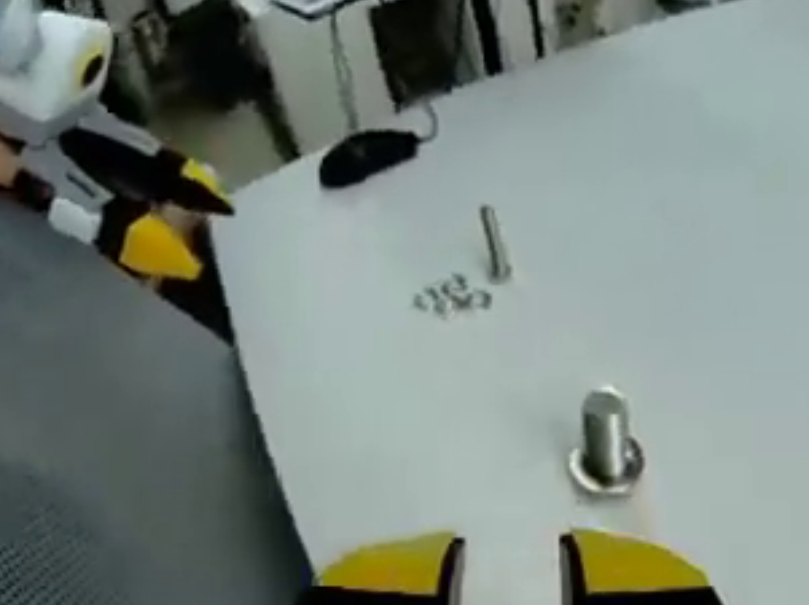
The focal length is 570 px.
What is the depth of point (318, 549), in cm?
27.6
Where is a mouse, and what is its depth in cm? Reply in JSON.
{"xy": [372, 151], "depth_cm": 58.6}
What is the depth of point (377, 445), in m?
0.33
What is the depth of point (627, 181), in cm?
48.6
